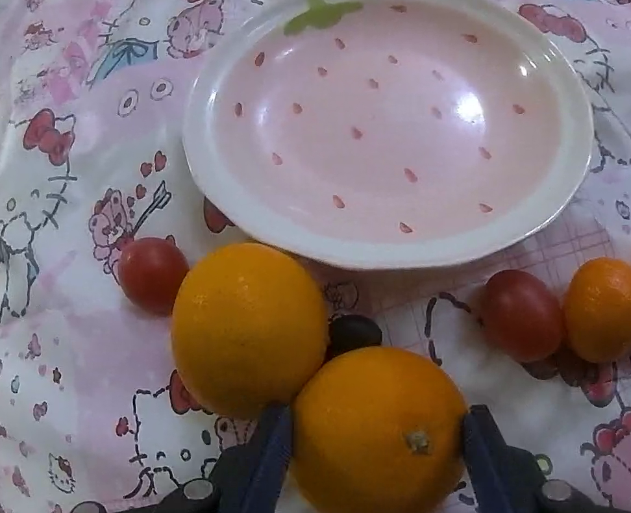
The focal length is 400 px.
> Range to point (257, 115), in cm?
20.3
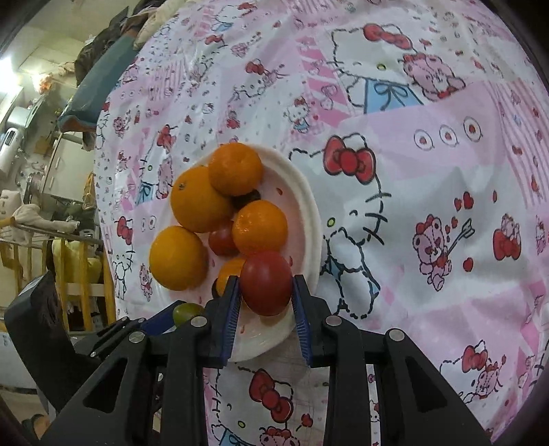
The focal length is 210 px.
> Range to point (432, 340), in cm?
9.4
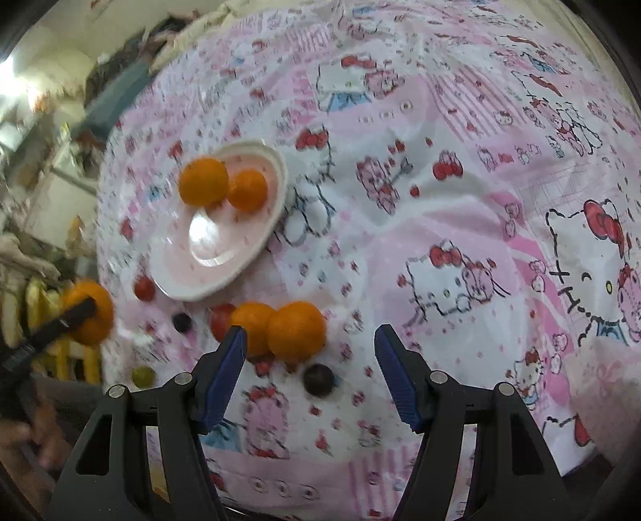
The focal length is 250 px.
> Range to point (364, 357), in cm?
15.3
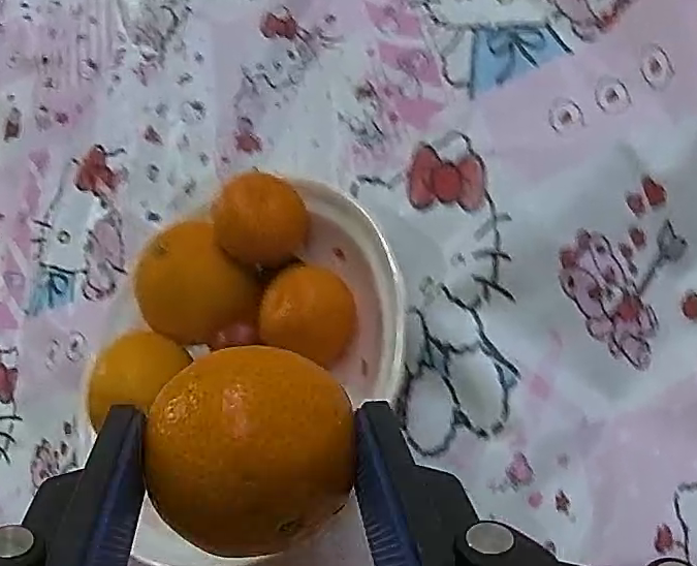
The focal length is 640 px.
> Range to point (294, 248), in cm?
29.8
